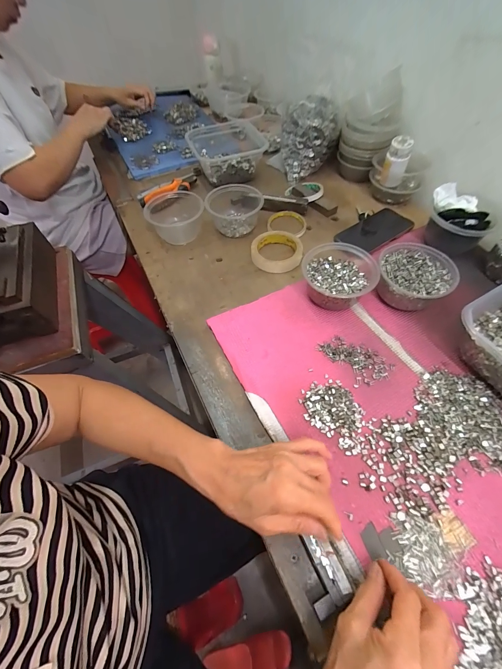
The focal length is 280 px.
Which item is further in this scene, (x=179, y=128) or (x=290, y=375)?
(x=179, y=128)

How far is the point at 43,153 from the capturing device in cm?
67.7

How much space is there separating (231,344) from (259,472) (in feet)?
0.667

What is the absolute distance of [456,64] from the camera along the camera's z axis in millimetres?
502

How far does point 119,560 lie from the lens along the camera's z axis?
0.350 meters

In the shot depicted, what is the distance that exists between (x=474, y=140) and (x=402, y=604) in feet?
2.323

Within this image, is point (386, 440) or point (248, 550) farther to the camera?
point (248, 550)

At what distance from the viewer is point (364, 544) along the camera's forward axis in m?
0.294

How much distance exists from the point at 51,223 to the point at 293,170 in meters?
0.678

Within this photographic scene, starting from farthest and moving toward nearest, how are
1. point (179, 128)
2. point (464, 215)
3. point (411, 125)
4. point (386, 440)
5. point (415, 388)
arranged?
point (179, 128)
point (411, 125)
point (464, 215)
point (415, 388)
point (386, 440)

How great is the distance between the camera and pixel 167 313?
479 millimetres

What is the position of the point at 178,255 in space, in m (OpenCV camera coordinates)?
(-0.146, -0.159, 0.562)

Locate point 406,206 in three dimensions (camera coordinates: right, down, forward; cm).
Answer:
(34.9, -28.7, 62.6)

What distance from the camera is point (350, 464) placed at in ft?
1.098

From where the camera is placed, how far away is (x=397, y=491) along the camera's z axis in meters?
0.317

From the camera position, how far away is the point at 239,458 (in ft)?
0.946

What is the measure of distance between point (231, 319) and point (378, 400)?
0.811 feet

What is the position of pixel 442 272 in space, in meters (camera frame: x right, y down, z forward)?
(0.297, -0.096, 0.433)

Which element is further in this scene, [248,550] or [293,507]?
[248,550]

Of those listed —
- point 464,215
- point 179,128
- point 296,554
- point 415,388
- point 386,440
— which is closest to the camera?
point 296,554

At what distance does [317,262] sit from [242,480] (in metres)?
0.345

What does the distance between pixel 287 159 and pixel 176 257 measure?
386mm

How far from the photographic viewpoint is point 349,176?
686 millimetres
